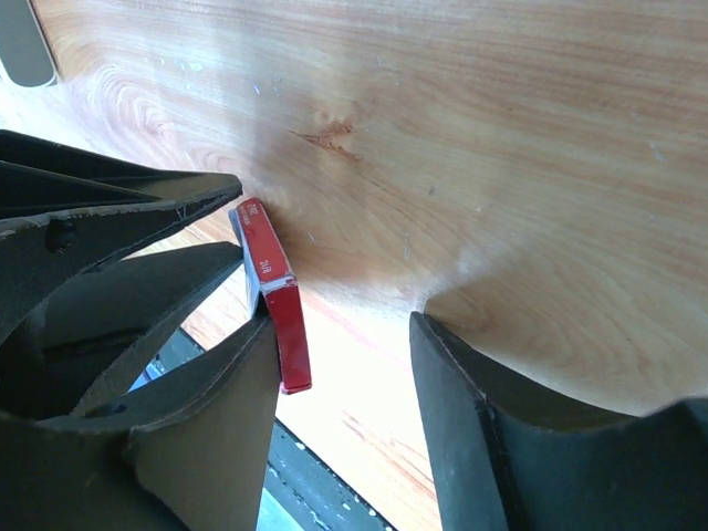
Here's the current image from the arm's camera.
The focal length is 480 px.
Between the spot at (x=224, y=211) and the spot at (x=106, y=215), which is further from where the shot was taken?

The spot at (x=224, y=211), it's more distant.

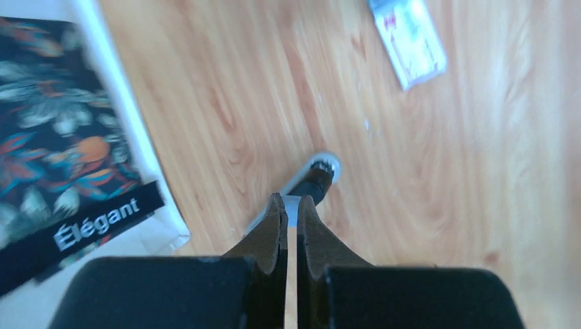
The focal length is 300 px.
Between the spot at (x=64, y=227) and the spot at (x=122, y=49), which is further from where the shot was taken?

The spot at (x=122, y=49), it's more distant.

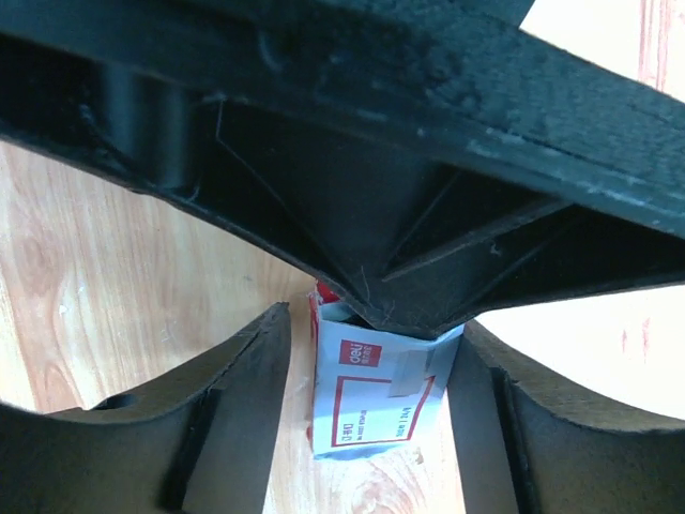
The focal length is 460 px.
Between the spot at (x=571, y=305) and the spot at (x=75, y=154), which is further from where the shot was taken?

The spot at (x=571, y=305), it's more distant.

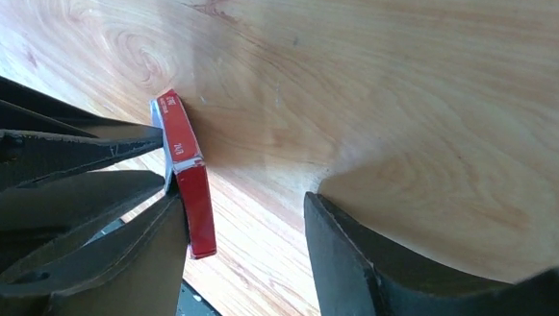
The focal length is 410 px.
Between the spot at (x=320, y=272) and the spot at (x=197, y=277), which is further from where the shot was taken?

The spot at (x=197, y=277), it's more distant.

